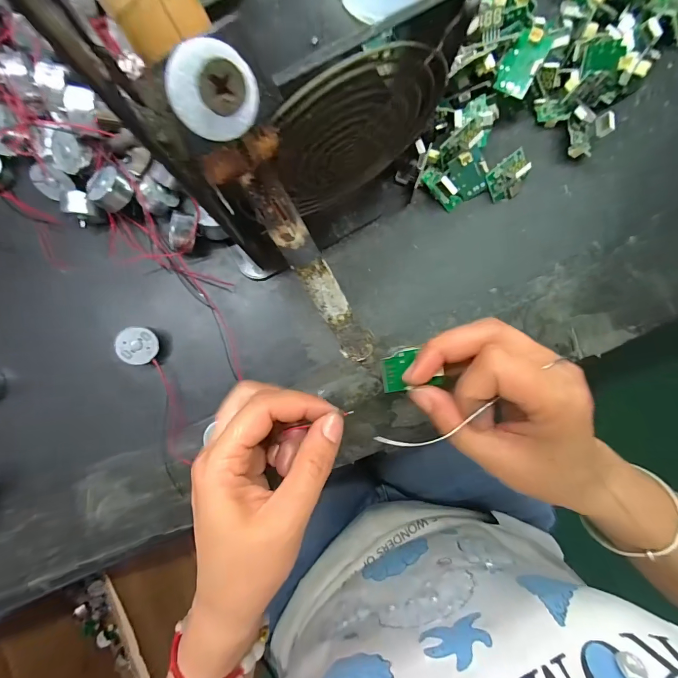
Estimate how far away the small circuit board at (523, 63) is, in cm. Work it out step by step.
Endpoints: (542, 29), (505, 95)
True size ≈ 4.6 cm
Size in the image = √((542 − 505)² + (95 − 29)²) = 76 px
Focal length ≈ 360 px
Depth = focal length × true size ÷ size in the image = 360 × 4.6 ÷ 76 = 21.8 cm
